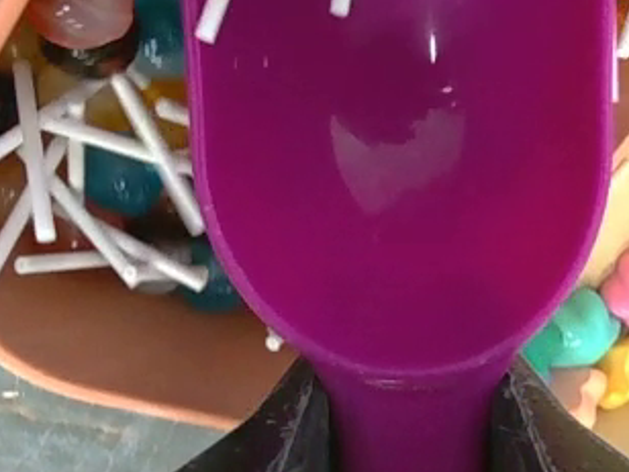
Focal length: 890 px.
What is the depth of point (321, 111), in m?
0.142
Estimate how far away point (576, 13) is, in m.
0.130
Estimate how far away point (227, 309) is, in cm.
17.6
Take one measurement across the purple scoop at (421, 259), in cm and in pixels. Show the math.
Actual size ≈ 5.2 cm
Opposite edges: (220, 257), (582, 262)
Size in pixels = sqrt((582 - 220)^2 + (262 - 257)^2) = 362 px
